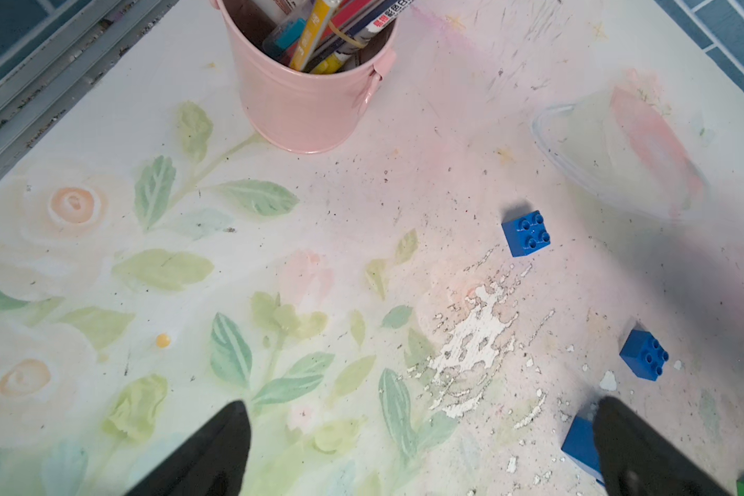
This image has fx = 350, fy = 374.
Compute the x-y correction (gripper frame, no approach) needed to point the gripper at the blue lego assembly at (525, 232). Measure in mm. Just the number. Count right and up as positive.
[93, -78]

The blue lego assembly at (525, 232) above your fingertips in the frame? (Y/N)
Y

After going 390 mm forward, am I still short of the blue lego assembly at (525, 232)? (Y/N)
N

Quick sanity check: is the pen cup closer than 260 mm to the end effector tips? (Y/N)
Y

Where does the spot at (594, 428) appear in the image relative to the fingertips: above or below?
below

